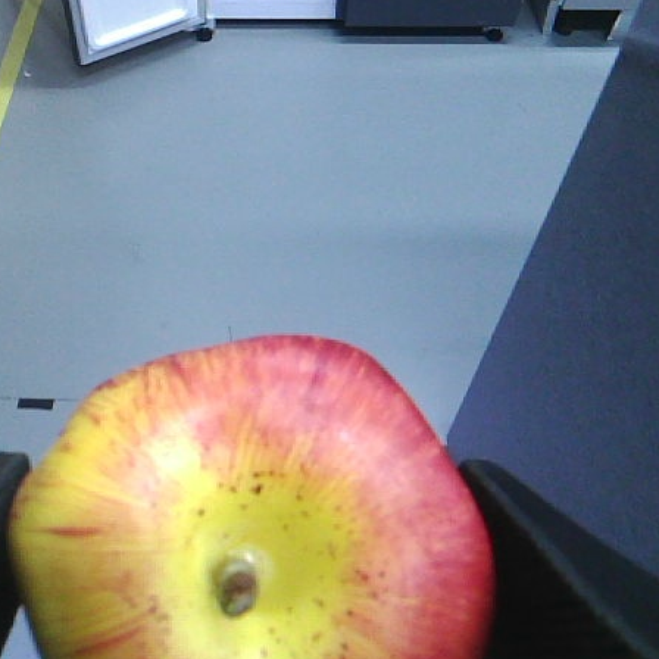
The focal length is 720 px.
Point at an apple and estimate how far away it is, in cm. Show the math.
Pixel: (246, 525)
Edges: (11, 519), (481, 519)
Size in pixels = 481 − 11 = 470 px
Real size ≈ 6.7 cm
Distance = focal length × real size / size in pixels = 720 × 6.7 / 470 = 10.3 cm
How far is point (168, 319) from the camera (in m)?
1.42
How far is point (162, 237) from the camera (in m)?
1.57
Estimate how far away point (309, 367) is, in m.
0.11
